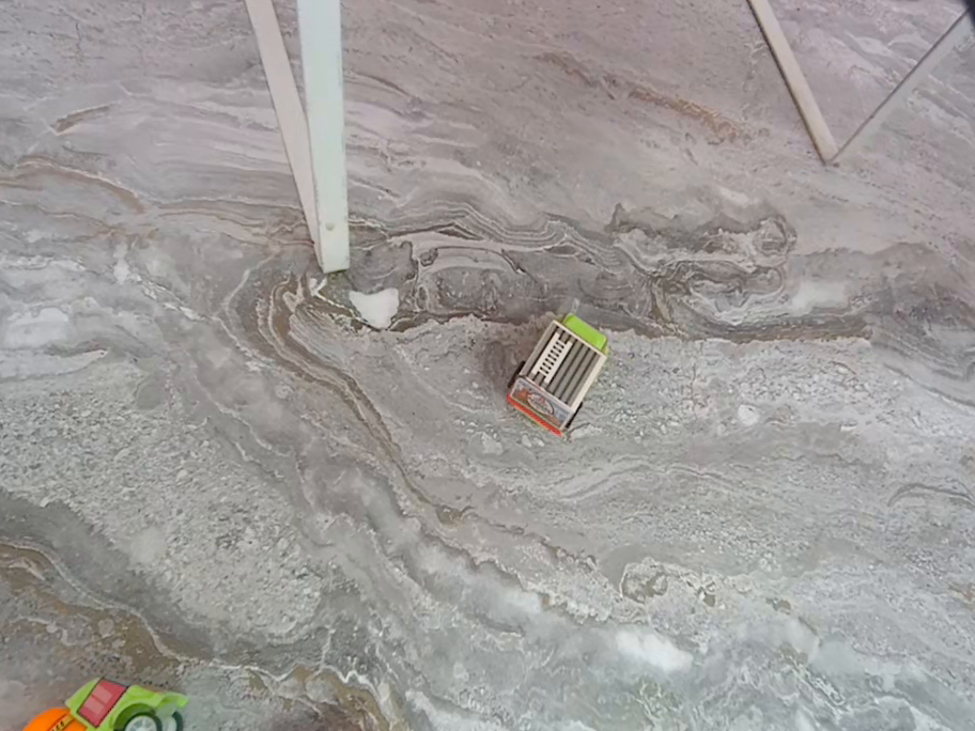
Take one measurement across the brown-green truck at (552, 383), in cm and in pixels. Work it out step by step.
Physical size ≈ 4.4 cm
Edge pixels: (530, 419), (590, 325)
Size in the image = sqrt((590 - 530)^2 + (419 - 325)^2) = 112 px
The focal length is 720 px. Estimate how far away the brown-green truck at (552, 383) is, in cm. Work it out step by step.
Distance = focal length * physical size / size in the image = 720 * 4.4 / 112 = 28.3 cm
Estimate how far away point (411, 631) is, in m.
0.276
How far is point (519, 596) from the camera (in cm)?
29.0
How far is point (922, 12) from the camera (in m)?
0.468
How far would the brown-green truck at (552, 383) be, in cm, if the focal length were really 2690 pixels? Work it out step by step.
Distance = focal length * physical size / size in the image = 2690 * 4.4 / 112 = 105.7 cm
